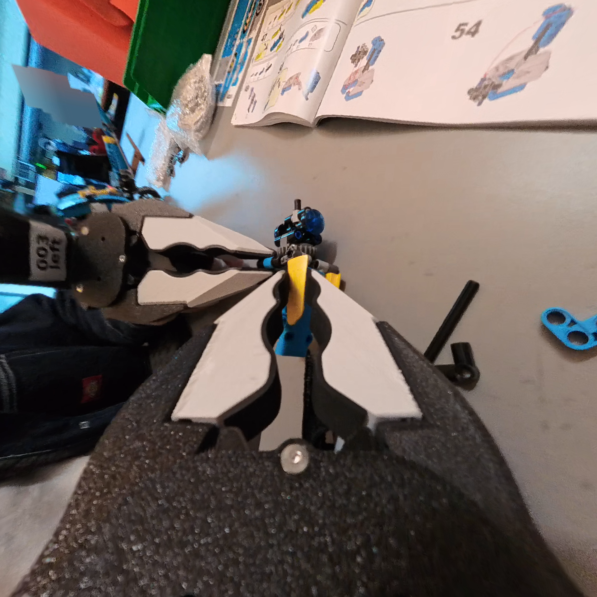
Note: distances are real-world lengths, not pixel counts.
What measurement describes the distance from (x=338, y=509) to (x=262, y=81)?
14.36 inches

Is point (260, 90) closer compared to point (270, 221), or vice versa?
point (270, 221)

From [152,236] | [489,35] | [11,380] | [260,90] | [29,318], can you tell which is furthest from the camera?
[29,318]

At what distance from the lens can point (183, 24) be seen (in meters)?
0.39

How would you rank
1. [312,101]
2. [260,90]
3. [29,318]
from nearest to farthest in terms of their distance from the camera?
[312,101]
[260,90]
[29,318]

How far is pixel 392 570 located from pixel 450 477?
2.3 cm

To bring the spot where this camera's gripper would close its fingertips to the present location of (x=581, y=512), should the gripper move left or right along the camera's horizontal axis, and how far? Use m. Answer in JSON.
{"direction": "right", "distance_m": 0.093}

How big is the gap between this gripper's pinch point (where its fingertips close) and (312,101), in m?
0.15

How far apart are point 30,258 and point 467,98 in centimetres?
27.1

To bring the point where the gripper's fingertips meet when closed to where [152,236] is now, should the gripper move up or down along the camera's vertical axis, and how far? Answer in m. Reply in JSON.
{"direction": "up", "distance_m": 0.030}

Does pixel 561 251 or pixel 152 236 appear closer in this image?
pixel 561 251

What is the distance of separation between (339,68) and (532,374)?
217 mm

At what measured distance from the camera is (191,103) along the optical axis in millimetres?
363

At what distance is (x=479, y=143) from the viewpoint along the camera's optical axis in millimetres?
119

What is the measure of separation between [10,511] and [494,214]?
47.7 centimetres

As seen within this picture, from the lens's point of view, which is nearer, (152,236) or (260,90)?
(152,236)

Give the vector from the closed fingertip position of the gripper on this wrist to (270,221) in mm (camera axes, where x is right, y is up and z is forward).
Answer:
(-26, 59, 87)

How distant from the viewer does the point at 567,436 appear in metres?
0.09

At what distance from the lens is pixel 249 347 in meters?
0.08

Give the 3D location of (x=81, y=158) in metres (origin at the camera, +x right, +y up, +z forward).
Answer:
(-2.069, 1.341, 2.392)

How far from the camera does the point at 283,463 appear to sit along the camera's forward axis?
0.05 m

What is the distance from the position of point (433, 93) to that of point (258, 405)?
0.17 m

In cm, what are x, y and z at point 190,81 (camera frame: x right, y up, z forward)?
(-15.3, 30.9, 35.6)

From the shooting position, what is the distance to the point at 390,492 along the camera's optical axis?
0.153 feet

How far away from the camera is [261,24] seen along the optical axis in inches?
12.31

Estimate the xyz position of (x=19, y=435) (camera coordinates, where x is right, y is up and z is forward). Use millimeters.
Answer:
(-331, -162, 297)

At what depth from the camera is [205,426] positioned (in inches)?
2.42
